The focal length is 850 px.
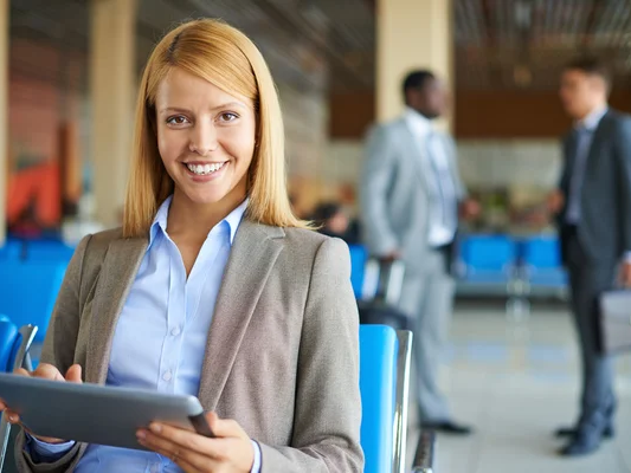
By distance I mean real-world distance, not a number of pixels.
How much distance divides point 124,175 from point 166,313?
10.2 meters

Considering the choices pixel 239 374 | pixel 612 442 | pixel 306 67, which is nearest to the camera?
pixel 239 374

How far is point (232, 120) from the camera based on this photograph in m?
1.40

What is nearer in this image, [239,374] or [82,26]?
[239,374]

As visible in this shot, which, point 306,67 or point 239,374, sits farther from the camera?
point 306,67

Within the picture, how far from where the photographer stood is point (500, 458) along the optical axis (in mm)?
3765

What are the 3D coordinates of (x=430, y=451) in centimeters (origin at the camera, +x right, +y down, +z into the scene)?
(23, 43, 171)

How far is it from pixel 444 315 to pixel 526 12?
8.21 meters

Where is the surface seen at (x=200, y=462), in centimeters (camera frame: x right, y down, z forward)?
(-15, 29, 110)

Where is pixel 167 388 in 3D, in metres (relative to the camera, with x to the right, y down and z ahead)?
(-0.24, 0.24, 1.35)

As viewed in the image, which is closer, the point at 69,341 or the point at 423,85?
the point at 69,341

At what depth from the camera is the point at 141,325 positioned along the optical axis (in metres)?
1.41

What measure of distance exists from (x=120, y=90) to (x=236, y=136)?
10.2 metres

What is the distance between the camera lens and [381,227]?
4073 millimetres

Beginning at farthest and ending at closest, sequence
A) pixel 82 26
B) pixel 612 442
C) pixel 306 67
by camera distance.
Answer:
pixel 306 67, pixel 82 26, pixel 612 442

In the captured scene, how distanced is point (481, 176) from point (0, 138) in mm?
12070

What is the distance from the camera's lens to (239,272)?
139 cm

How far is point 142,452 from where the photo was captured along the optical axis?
1370 millimetres

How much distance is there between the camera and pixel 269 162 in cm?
146

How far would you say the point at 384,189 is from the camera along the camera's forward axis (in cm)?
418

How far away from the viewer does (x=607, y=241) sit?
3852mm

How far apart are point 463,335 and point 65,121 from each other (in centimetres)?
1627

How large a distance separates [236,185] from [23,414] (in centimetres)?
52
